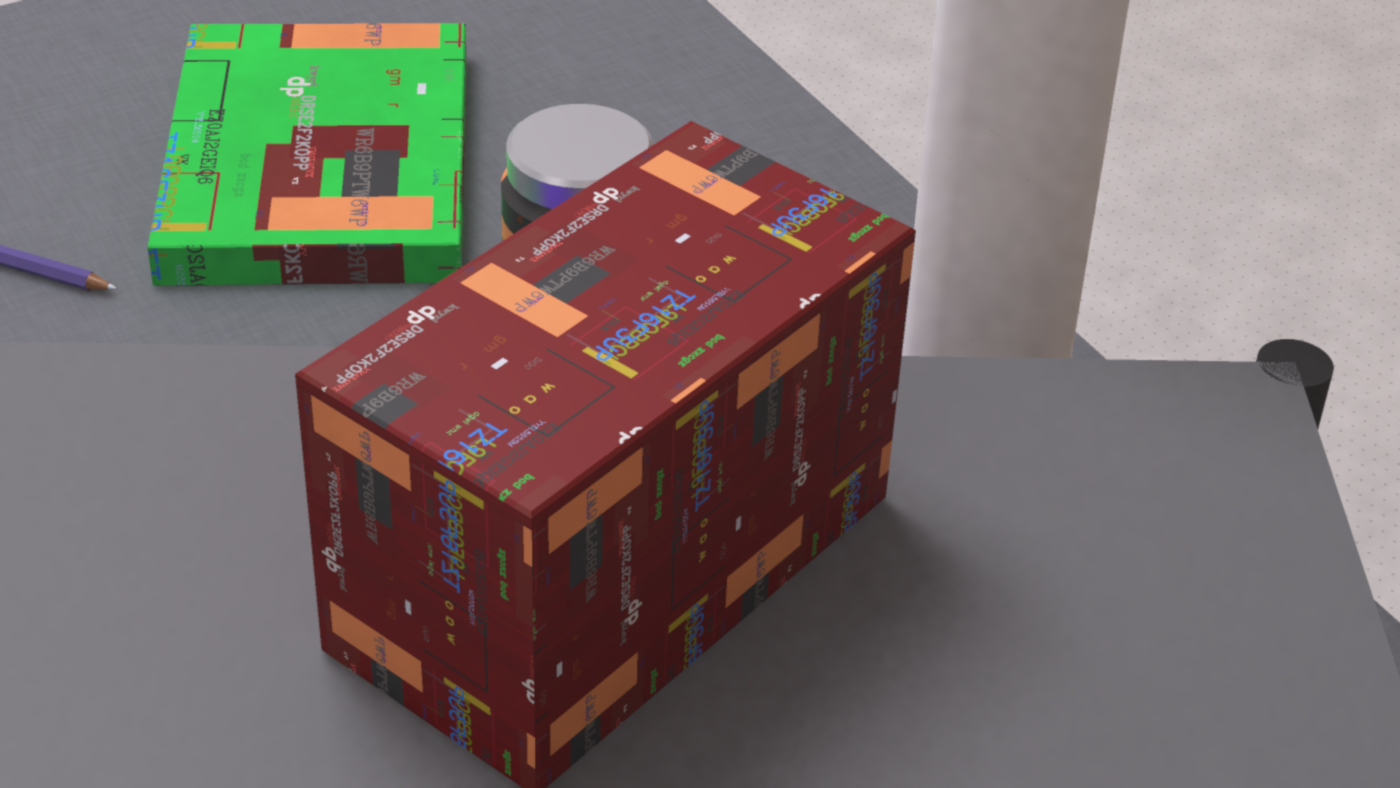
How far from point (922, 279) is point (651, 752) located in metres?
0.239

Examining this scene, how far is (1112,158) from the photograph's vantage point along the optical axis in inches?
93.32

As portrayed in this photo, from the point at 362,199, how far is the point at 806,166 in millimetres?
216

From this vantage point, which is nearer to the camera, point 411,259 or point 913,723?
point 913,723

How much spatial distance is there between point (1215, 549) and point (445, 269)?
0.571 metres

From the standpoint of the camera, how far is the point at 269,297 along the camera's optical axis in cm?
105.4

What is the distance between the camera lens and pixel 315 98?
113.8 centimetres

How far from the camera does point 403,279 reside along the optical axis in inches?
41.84

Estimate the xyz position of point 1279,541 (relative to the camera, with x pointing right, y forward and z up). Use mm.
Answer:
(133, 549, -34)

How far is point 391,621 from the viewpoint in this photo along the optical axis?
48.6 cm

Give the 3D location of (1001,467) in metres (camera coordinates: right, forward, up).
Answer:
(0.071, 0.566, -0.017)

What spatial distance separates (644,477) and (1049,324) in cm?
25.8

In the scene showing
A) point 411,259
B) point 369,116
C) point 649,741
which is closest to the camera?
point 649,741

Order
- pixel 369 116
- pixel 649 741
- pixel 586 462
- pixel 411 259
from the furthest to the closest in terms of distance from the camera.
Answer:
pixel 369 116, pixel 411 259, pixel 649 741, pixel 586 462

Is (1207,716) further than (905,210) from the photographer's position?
No

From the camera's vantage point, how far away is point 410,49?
3.852 ft

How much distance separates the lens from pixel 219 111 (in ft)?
3.695

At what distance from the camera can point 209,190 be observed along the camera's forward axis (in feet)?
3.532

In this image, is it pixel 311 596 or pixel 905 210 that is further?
pixel 905 210

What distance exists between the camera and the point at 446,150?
3.634 feet

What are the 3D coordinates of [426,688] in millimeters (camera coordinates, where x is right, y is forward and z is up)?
(-56, 490, -60)

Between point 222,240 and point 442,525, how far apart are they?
0.622m

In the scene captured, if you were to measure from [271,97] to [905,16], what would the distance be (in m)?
1.515
